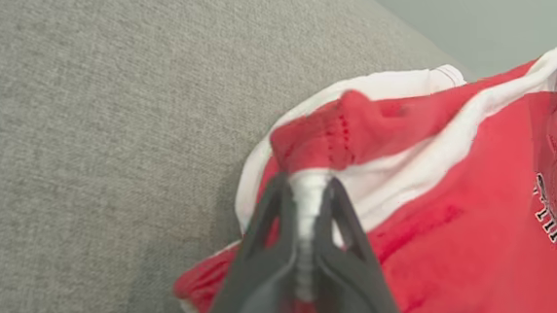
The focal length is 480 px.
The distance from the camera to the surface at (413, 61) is 0.35 m.
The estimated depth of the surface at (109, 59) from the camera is 0.16 m.
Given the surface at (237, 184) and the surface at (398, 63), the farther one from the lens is the surface at (398, 63).
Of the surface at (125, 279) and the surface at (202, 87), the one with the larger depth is the surface at (202, 87).
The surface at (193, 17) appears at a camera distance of 0.20 m.
